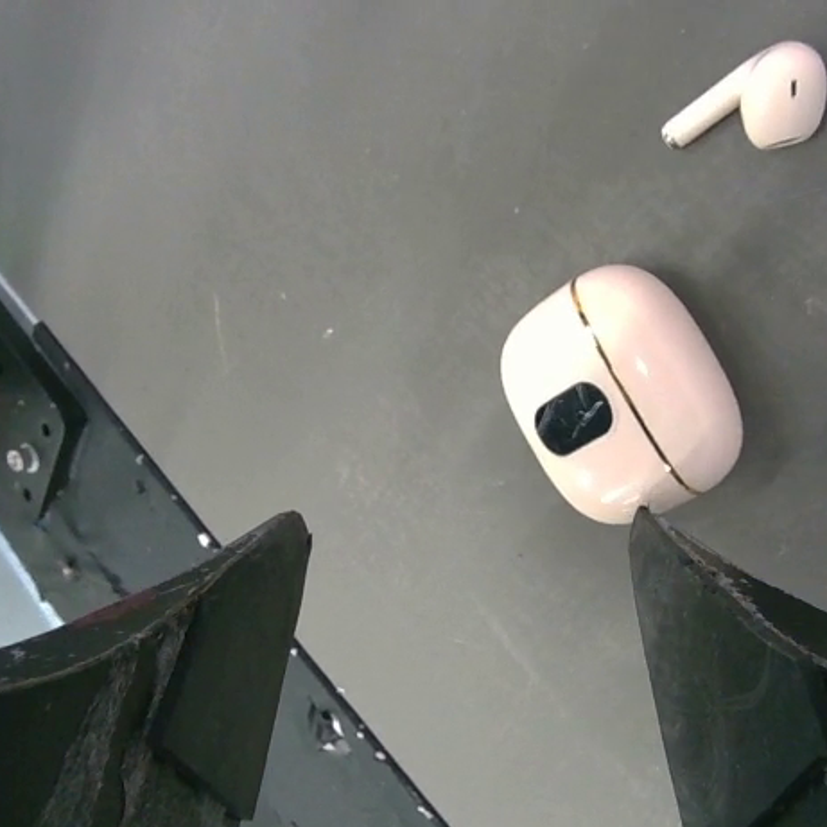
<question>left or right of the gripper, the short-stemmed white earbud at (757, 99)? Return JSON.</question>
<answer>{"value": "right"}</answer>
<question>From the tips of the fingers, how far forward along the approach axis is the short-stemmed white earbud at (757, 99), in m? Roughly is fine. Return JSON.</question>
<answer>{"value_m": 0.05}</answer>
